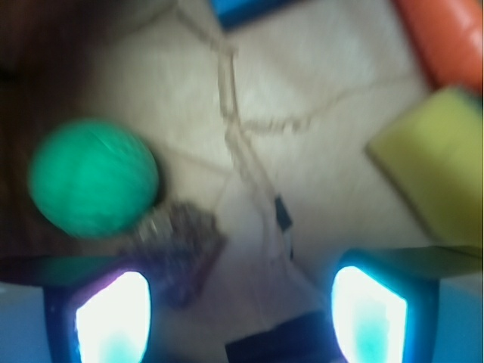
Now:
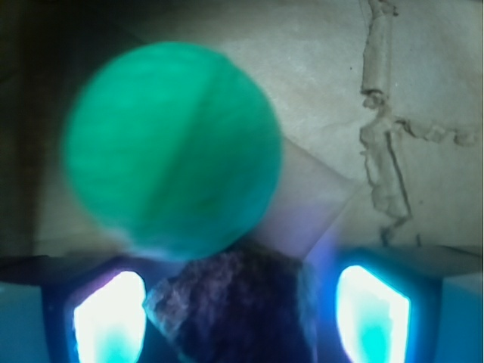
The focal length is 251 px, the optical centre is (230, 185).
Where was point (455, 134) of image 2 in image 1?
[292, 126]
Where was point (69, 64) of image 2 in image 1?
[42, 131]
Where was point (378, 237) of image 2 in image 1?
[251, 203]
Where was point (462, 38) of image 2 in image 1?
[289, 54]
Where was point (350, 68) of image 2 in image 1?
[211, 99]
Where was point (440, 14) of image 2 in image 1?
[270, 43]
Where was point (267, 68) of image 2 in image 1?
[160, 111]
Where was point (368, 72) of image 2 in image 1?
[224, 99]
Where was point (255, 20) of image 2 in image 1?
[147, 81]
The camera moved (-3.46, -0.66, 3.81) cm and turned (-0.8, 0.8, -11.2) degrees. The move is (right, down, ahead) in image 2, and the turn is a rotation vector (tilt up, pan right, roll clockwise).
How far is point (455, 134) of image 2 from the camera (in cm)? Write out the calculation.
Same point in image 1: (292, 126)
Lens distortion: too large to triangulate
Depth by eye ≈ 6.4 cm
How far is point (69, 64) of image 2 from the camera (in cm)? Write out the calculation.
Same point in image 1: (42, 131)
Lens distortion: too large to triangulate
Depth by eye ≈ 7.4 cm
